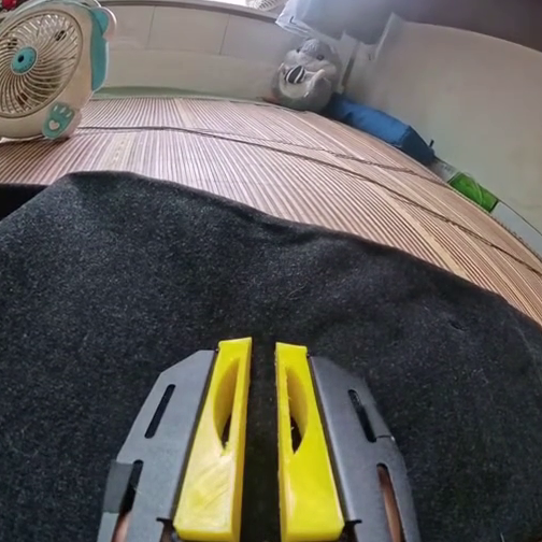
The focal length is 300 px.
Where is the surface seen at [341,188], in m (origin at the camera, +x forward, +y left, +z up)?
(0.497, -0.115, 0.139)

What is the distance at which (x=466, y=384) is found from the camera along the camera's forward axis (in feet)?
0.642

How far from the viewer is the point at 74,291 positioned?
182mm

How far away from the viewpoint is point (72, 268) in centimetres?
19.9

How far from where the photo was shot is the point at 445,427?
0.161 metres

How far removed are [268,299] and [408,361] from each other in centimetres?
11.0

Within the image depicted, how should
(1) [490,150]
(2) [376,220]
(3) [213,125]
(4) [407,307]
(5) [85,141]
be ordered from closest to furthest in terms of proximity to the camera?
(4) [407,307], (2) [376,220], (5) [85,141], (3) [213,125], (1) [490,150]

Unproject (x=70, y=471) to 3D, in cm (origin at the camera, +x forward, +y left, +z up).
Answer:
(9.6, 9.3, -8.3)

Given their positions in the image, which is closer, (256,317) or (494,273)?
(256,317)

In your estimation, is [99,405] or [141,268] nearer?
[99,405]

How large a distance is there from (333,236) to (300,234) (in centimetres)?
3.3

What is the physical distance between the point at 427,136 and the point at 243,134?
3.461 ft

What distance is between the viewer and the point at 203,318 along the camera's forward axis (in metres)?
0.184

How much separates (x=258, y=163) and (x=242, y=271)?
321 mm

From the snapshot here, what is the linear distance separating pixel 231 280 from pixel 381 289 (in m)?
0.125

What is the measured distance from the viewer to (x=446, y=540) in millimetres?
103

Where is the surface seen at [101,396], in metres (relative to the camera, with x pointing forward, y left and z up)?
(0.128, 0.087, -0.058)

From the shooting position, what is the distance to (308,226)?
0.285 metres

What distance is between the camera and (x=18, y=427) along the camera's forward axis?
10.4cm

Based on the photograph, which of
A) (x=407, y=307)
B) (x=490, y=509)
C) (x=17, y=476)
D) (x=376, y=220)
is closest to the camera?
(x=17, y=476)

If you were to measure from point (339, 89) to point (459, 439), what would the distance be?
206.0 cm

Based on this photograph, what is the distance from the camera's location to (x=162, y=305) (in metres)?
0.187

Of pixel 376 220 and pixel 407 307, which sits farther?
pixel 376 220
